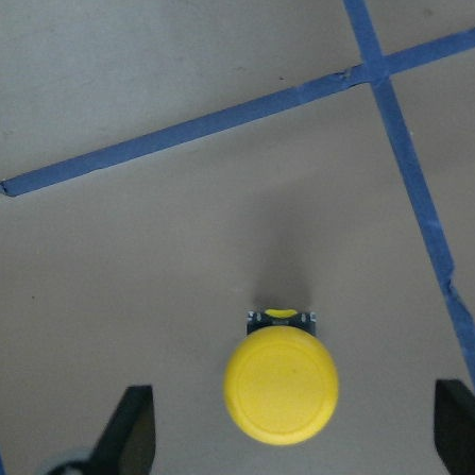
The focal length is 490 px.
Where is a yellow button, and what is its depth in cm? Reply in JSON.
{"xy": [282, 374], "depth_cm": 17.6}
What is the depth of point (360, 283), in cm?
23.9
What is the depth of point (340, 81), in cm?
24.7
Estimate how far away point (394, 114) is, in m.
0.244
